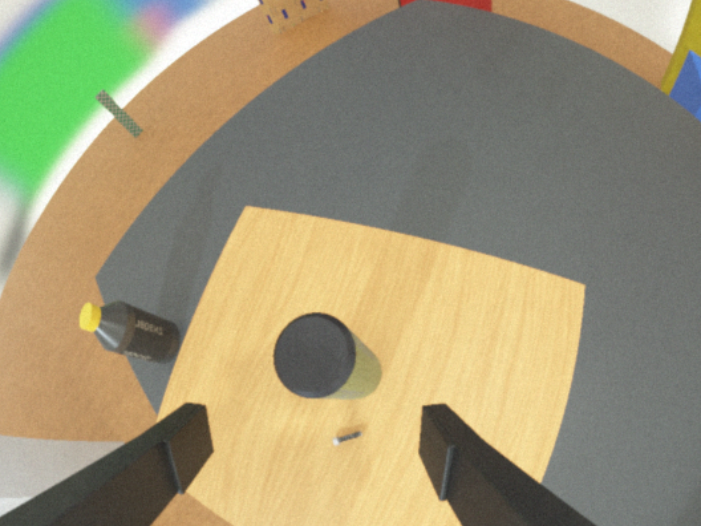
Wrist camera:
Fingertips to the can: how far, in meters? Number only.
0.078
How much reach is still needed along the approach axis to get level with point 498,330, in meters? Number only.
0.180
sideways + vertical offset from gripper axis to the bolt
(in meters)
0.013 to the right and 0.101 down
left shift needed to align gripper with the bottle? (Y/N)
Y
